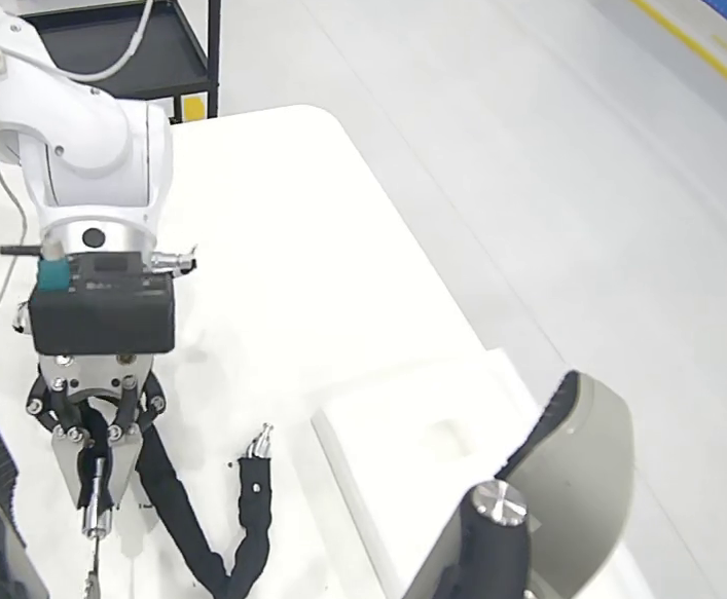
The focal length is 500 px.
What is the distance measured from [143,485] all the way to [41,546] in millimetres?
103

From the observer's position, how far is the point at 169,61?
3.452ft

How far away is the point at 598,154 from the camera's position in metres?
1.95

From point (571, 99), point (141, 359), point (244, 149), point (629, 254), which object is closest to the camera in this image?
point (141, 359)

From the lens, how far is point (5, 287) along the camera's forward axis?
45.3 centimetres

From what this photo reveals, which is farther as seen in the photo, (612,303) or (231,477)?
(612,303)

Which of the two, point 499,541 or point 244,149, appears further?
point 244,149

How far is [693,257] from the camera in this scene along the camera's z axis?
69.00 inches

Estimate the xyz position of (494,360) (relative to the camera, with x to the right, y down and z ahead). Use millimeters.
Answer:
(127, 61, 523)

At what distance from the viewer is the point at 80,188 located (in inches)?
11.80

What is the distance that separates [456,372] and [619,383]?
41.51 inches

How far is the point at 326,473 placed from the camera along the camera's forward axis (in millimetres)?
452

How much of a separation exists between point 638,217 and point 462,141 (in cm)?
61.8

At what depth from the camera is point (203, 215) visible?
580 millimetres

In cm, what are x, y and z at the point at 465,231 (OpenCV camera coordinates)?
(28.5, -19.8, 156.6)

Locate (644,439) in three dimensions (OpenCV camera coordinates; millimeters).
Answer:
(682, 344, 1310)

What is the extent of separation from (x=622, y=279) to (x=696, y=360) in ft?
0.96

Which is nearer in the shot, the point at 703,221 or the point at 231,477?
the point at 231,477

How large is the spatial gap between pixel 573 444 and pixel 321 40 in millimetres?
2133

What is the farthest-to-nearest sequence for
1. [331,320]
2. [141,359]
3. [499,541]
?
[331,320] > [141,359] > [499,541]

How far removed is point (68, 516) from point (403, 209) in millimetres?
1324

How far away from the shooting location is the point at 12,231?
49.4cm

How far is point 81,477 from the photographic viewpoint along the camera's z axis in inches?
10.64
